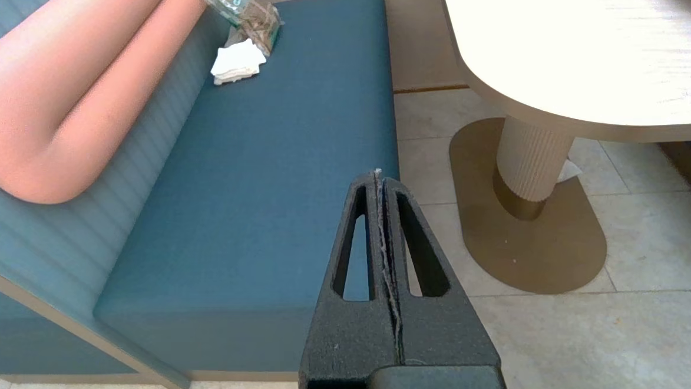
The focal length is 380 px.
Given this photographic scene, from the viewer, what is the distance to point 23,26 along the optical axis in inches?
20.32

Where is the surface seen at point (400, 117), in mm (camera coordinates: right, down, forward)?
(215, -305, 1536)

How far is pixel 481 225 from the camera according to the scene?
3.766ft

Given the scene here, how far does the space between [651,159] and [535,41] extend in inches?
43.98

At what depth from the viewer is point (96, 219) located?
610 millimetres

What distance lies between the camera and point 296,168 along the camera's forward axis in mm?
739

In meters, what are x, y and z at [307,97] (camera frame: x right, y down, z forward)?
(-0.090, -0.226, 0.901)

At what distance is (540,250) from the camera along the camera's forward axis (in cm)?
106.8

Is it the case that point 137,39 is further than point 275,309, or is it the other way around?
point 137,39

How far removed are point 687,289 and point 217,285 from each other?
1123 mm

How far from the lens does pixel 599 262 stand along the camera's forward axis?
102.6 centimetres

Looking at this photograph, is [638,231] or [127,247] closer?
[127,247]

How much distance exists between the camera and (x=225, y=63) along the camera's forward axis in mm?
1008

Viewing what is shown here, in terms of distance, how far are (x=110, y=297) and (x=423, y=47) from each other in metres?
1.35

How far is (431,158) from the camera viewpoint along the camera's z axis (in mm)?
1362

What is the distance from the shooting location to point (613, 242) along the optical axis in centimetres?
106.3

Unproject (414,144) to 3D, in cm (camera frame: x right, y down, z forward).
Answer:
(25.1, -18.4, 142.0)

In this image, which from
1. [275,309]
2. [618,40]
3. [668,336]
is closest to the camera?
[618,40]

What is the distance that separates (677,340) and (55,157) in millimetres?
1273

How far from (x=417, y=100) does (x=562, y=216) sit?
737mm

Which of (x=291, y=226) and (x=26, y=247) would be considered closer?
(x=26, y=247)

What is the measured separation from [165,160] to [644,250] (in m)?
1.24

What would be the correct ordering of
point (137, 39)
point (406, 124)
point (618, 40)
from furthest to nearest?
point (406, 124) → point (137, 39) → point (618, 40)
